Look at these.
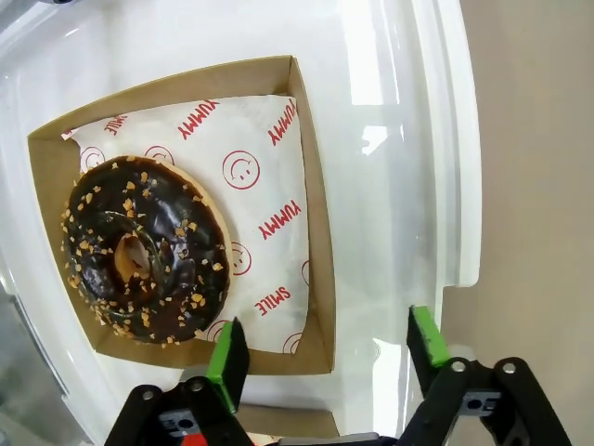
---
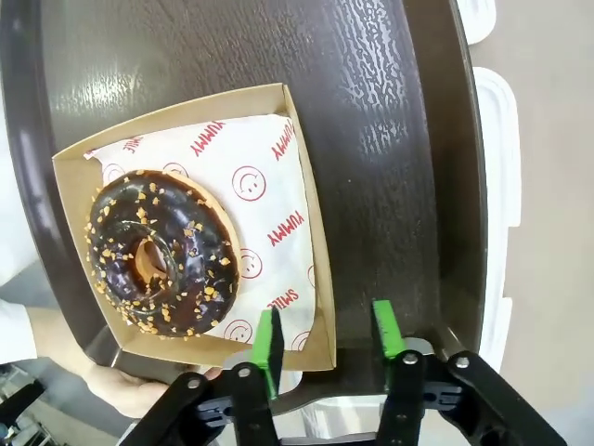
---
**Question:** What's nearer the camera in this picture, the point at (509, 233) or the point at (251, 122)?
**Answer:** the point at (251, 122)

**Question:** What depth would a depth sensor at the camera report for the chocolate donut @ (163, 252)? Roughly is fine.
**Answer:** 15 cm

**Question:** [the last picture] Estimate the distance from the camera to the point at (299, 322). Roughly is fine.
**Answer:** 18 cm

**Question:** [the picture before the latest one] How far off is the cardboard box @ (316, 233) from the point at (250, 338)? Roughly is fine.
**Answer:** 7 cm

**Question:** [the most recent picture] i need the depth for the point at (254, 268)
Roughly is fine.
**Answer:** 17 cm

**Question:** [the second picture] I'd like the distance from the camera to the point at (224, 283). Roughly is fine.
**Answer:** 15 cm

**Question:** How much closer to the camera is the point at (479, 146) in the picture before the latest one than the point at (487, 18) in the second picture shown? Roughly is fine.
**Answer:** 15 cm

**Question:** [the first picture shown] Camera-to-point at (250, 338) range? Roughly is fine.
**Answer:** 18 cm

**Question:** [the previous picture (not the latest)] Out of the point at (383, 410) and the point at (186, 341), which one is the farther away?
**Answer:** the point at (383, 410)

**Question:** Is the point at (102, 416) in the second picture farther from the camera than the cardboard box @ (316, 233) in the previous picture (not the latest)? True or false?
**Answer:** true

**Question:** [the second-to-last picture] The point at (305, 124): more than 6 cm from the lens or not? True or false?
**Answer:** true

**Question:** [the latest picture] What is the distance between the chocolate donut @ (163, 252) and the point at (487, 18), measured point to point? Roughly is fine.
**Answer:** 37 cm

